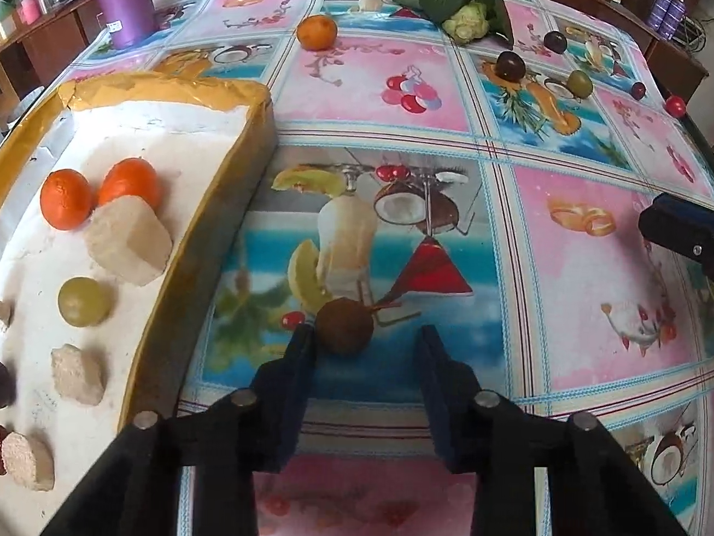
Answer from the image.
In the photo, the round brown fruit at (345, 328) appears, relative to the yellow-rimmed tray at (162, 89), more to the right.
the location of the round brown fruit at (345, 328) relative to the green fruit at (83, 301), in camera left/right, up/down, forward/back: 11.5 centimeters right, 0.4 centimeters down and 0.6 centimeters forward
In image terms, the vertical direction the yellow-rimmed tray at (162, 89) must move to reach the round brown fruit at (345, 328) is down.
